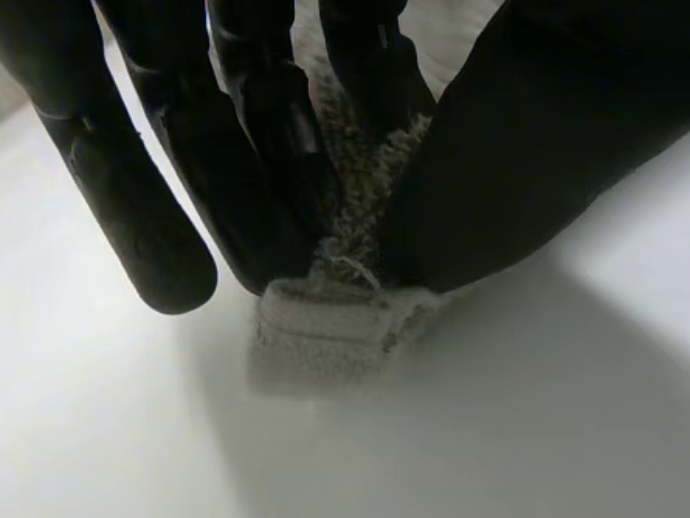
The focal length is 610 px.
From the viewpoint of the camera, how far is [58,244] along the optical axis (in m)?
0.30

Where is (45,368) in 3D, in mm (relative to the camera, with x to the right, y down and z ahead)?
(-107, 39, 214)

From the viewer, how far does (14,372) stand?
8.82 inches

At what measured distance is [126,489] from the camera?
154 mm

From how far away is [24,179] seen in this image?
42.7cm

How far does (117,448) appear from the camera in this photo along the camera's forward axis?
167mm

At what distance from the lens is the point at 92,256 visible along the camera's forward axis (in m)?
0.27

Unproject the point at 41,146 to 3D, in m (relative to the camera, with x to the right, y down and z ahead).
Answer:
(-0.232, -0.085, 0.467)

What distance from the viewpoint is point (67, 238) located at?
300 mm

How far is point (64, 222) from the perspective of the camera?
1.048 feet

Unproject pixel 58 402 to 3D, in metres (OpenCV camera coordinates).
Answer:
(-0.094, 0.047, 0.195)

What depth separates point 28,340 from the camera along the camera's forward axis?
23.7cm
